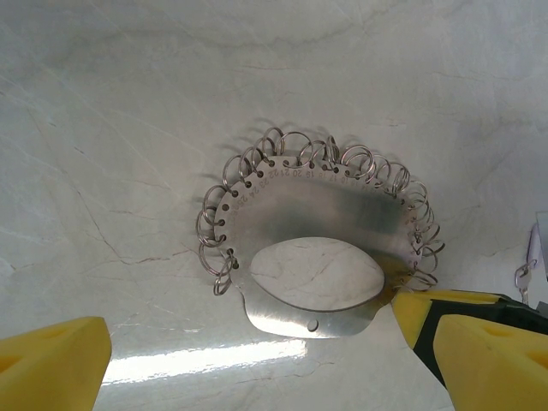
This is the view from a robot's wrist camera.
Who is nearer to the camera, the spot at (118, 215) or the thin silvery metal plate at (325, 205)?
spot at (118, 215)
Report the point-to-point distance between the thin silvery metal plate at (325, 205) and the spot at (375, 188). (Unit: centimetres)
4.5
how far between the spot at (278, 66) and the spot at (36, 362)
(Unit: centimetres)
18.9
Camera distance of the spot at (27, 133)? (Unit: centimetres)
15.3
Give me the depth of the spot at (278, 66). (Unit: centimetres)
20.6
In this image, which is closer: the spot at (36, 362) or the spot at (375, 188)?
spot at (36, 362)
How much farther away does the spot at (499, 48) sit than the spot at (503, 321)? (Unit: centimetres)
11.6
